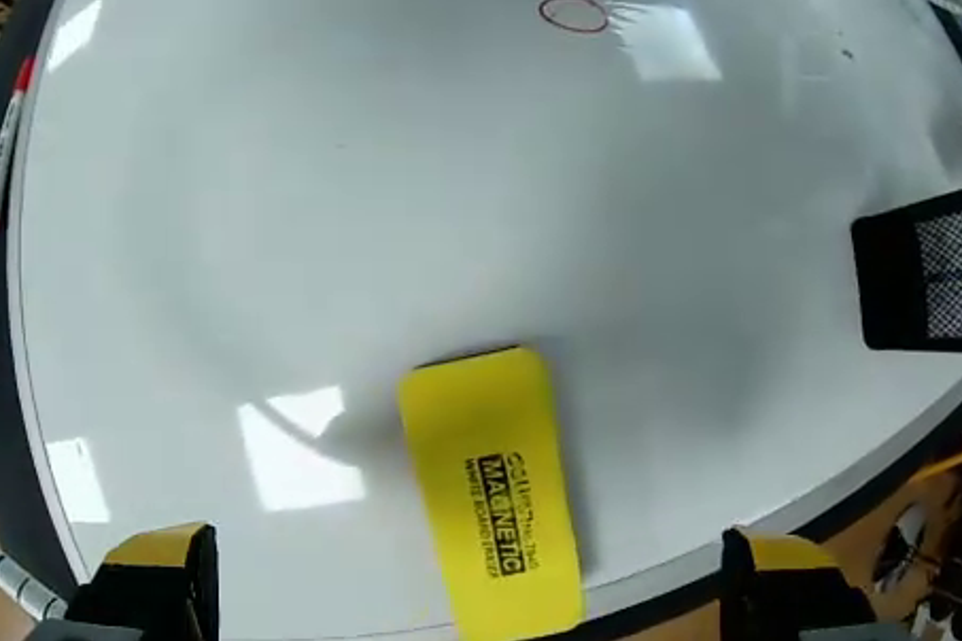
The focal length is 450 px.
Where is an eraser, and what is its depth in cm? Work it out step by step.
Position in the image: (489, 493)
Opposite edges: (426, 512), (565, 483)
Size in pixels = √((565 − 426)² + (512 − 483)²) = 142 px
Actual size ≈ 4.7 cm
Depth = focal length × actual size / size in pixels = 450 × 4.7 / 142 = 14.9 cm
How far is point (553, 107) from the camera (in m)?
0.17
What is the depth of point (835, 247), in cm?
17.0
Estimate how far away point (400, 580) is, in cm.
16.7
